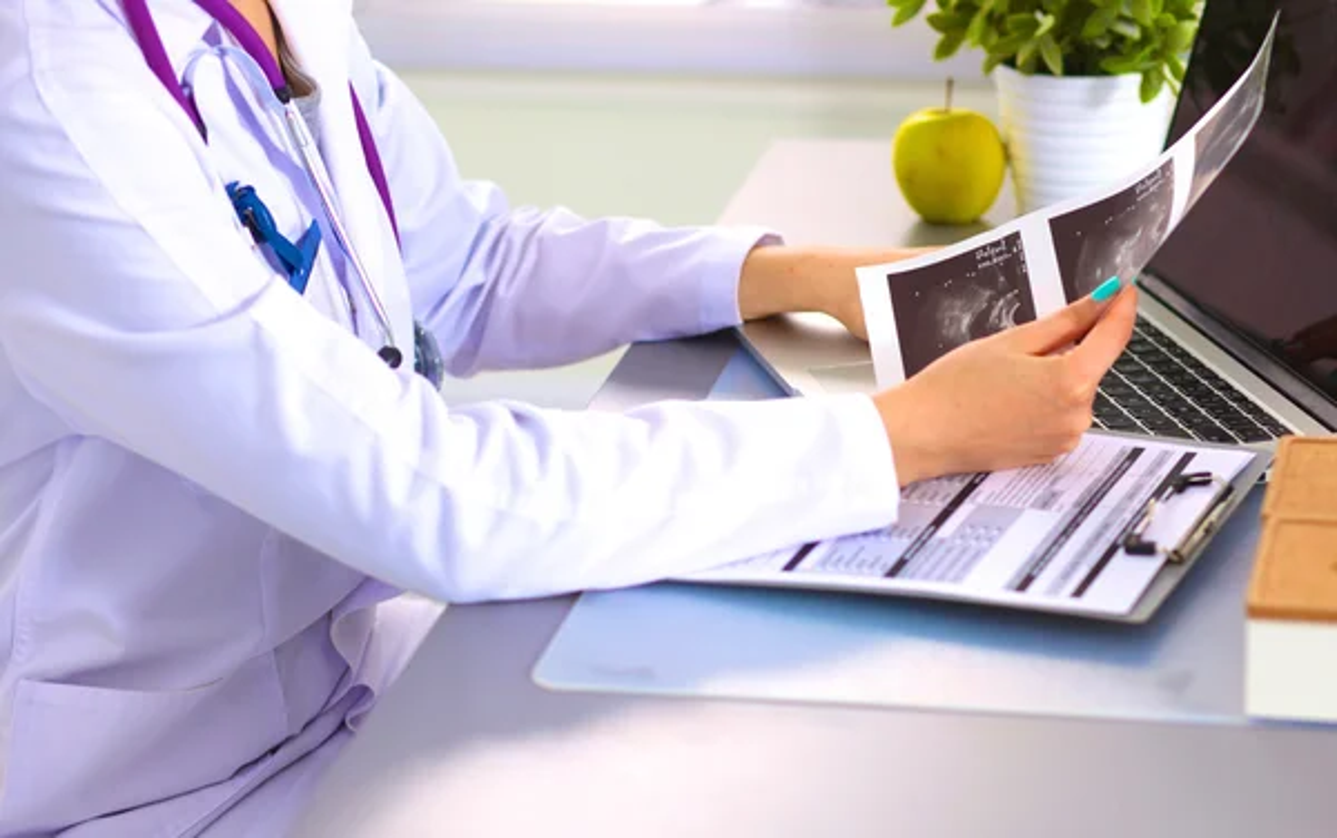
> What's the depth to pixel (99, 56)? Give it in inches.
Roughly 51.7 inches from the viewpoint.
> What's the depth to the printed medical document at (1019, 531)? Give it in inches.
Roughly 51.7 inches from the viewpoint.
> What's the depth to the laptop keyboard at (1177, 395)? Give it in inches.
Roughly 60.2 inches from the viewpoint.
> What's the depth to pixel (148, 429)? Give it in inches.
Roughly 51.3 inches from the viewpoint.
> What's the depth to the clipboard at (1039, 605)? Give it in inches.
Roughly 48.9 inches from the viewpoint.
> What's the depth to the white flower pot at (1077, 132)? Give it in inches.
Roughly 73.8 inches from the viewpoint.
